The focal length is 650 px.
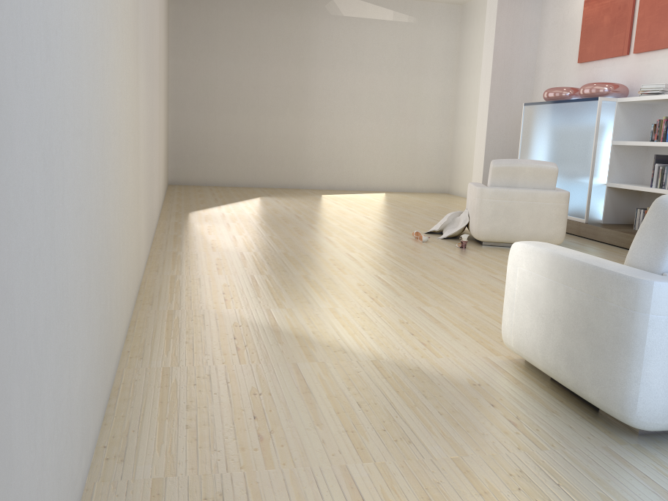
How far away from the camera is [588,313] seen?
7.65 feet

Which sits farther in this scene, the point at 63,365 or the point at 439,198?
the point at 439,198

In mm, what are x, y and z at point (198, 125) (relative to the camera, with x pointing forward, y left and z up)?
(11658, 2432, 2235)

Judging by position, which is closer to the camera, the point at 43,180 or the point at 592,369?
the point at 43,180

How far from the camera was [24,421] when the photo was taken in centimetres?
109

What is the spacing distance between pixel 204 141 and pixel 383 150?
3.37m

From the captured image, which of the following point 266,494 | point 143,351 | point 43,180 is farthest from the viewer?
point 143,351

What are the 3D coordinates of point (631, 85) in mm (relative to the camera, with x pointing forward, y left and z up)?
(7592, -3493, 1937)

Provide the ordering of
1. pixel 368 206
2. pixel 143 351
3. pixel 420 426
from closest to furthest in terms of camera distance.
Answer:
pixel 420 426, pixel 143 351, pixel 368 206

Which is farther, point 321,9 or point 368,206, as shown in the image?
point 321,9

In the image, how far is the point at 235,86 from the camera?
11679 millimetres

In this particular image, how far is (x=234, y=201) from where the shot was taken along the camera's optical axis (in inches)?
368

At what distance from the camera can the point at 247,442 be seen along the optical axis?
6.80ft

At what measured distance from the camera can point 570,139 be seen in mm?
7623

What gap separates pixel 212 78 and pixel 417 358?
9.65 metres

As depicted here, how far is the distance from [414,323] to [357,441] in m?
1.47

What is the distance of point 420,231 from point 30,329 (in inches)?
245

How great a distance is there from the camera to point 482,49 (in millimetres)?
11460

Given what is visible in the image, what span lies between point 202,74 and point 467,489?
10.7 m

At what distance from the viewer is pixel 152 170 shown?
5.61 metres

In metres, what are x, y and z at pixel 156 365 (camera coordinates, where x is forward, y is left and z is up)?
(2.71, 0.74, -0.48)

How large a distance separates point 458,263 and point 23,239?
4.58 m

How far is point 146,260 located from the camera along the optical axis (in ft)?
15.4
